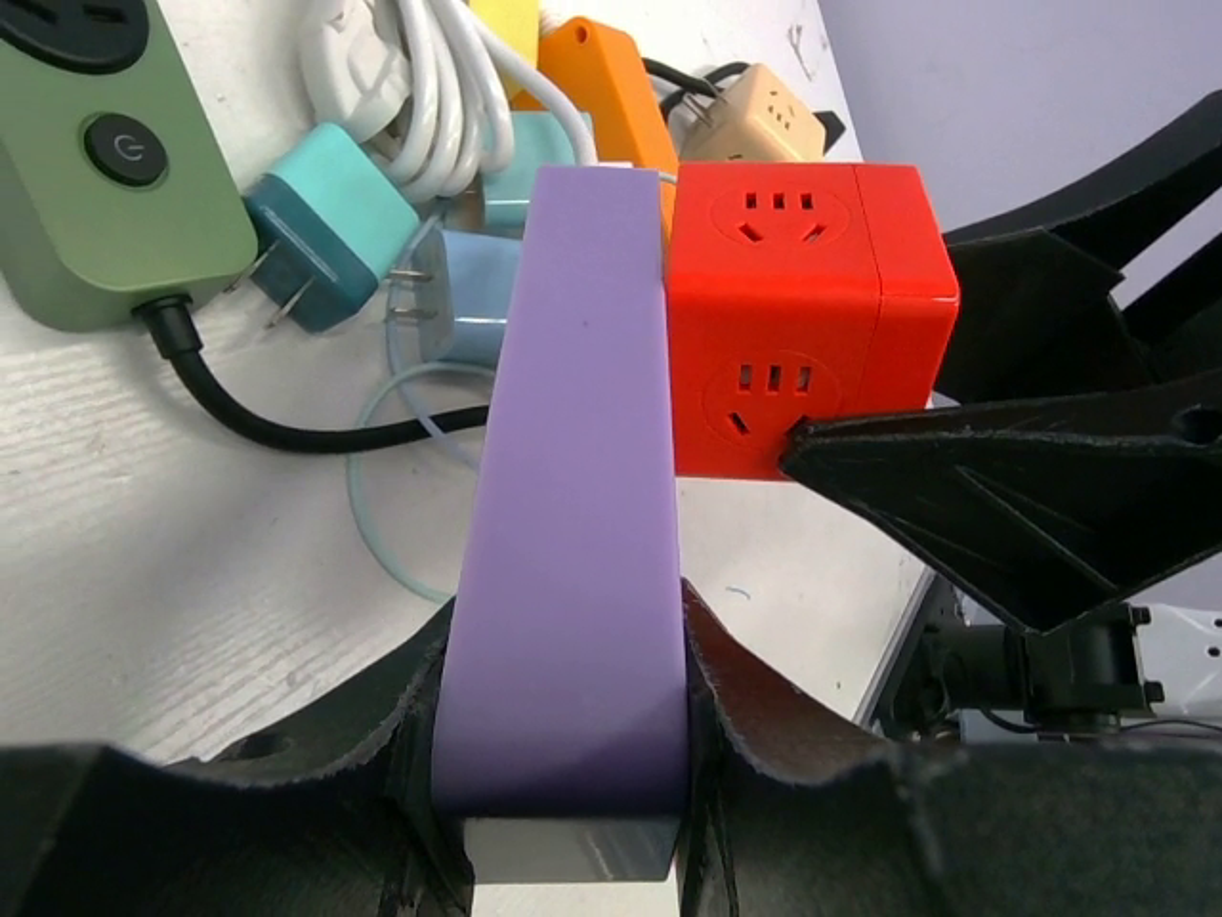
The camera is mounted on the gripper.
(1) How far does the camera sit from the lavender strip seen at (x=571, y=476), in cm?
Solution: 11.7
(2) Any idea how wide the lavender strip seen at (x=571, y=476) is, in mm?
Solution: 31
